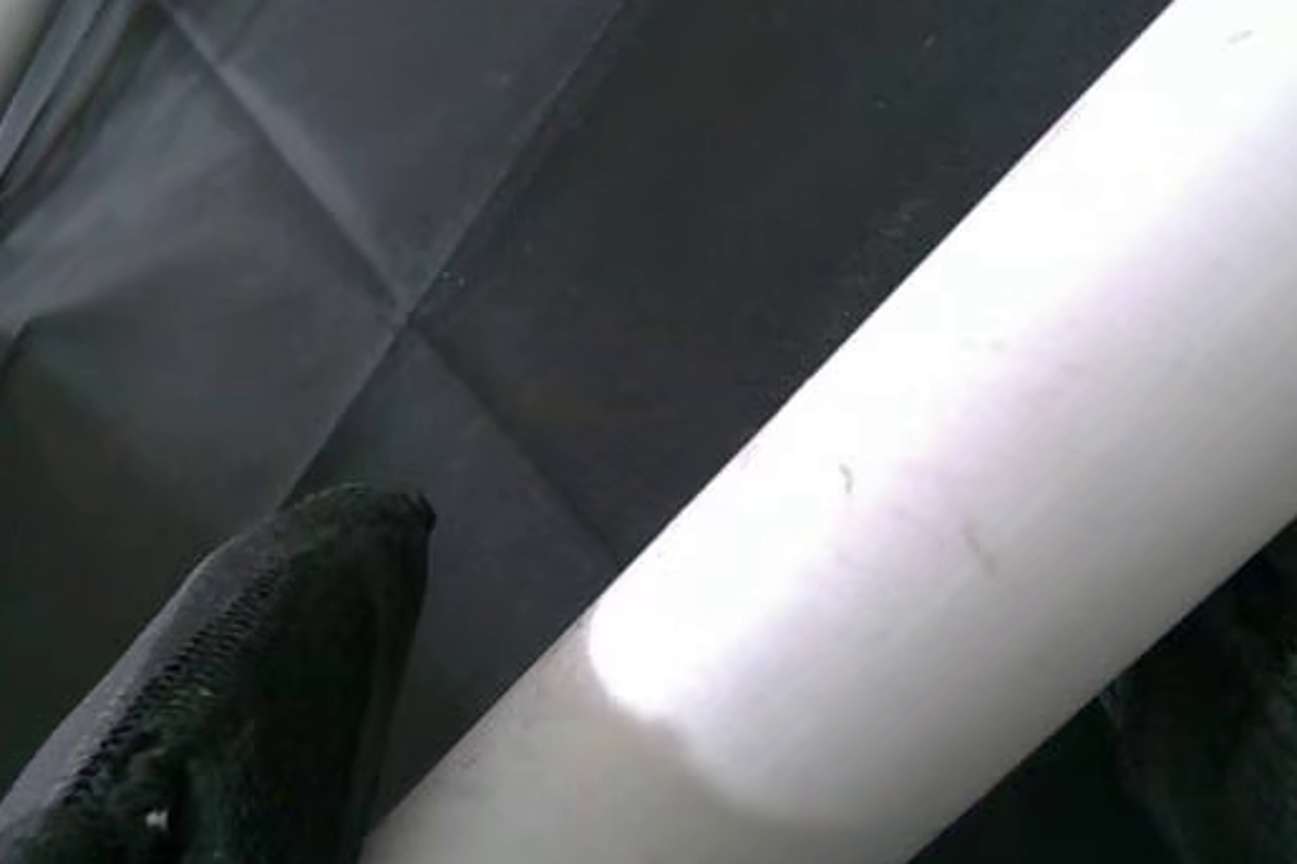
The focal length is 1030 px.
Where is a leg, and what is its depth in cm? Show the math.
Location: (985, 462)
Edge pixels: (838, 352), (1146, 649)
Apparent span = sqrt((1146 - 838)**2 + (649 - 352)**2) = 428 px
True span ~ 3.1 cm
Distance = focal length * true span / apparent span = 1030 * 3.1 / 428 = 7.5 cm
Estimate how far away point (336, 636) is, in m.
0.077
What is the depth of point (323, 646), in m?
0.075
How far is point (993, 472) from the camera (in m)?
0.068
